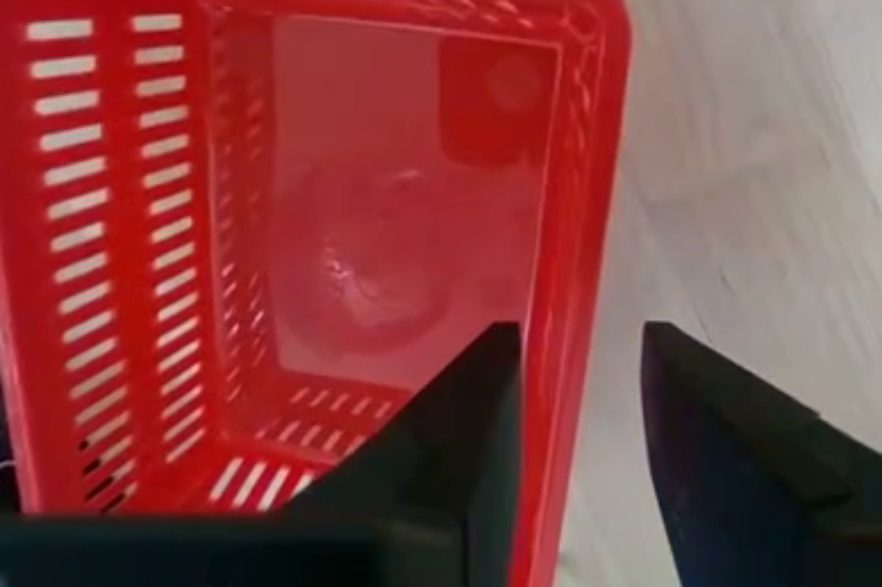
**Question:** How far must I push the gripper forward so the fingertips line up with the red basket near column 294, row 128 in centimeters? Roughly is fine.
**Answer:** 8 cm.

**Question:** Looking at the gripper, is the red basket off to its left or its right?
**Answer:** Left.

**Question:** To center the gripper's aim on the red basket, which vertical direction in the camera picture?
**Answer:** Up.

